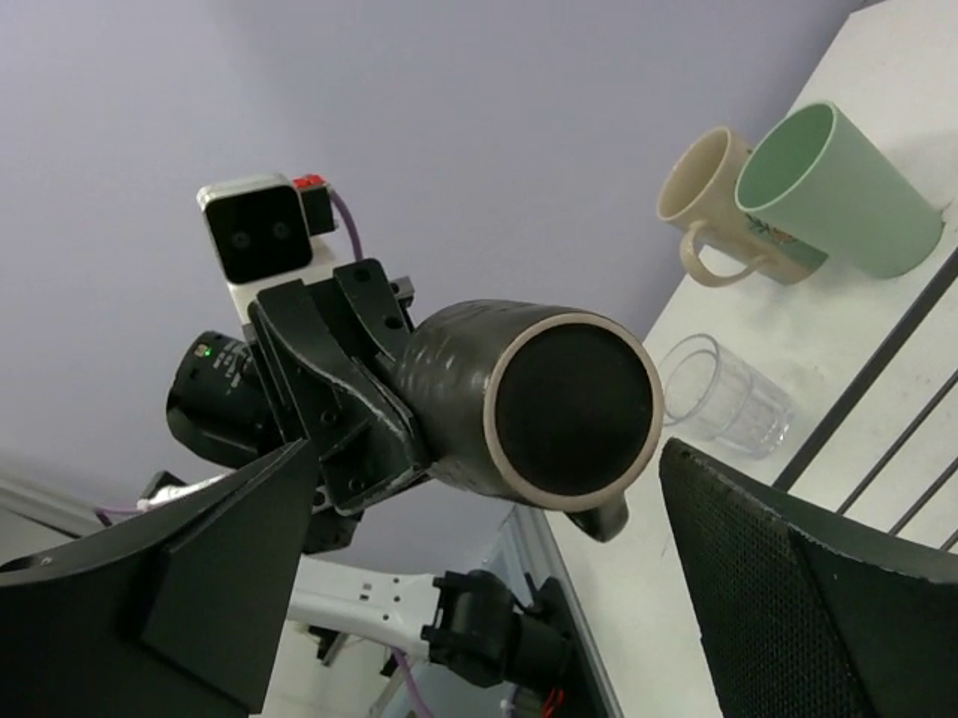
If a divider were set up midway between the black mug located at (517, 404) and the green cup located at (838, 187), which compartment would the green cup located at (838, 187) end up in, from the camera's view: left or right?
right
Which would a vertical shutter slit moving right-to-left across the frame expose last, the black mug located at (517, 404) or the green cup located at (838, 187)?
the black mug
